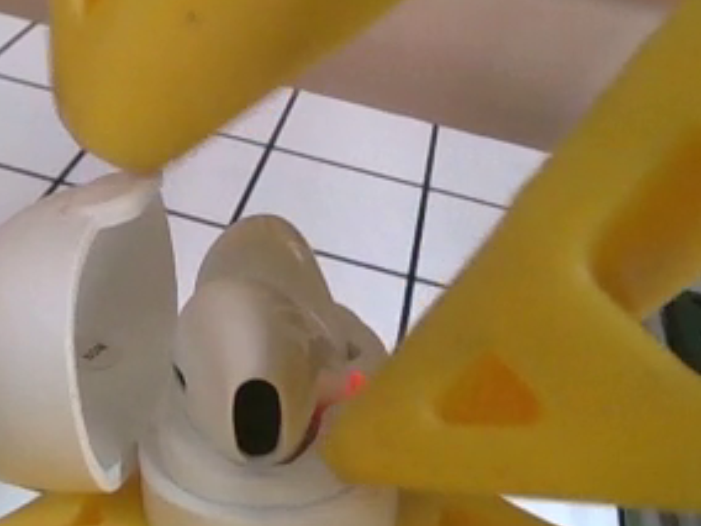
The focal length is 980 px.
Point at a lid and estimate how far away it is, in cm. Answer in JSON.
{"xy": [58, 309], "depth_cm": 7.1}
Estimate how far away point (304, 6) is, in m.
0.084
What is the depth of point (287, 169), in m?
0.595
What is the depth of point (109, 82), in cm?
7.8
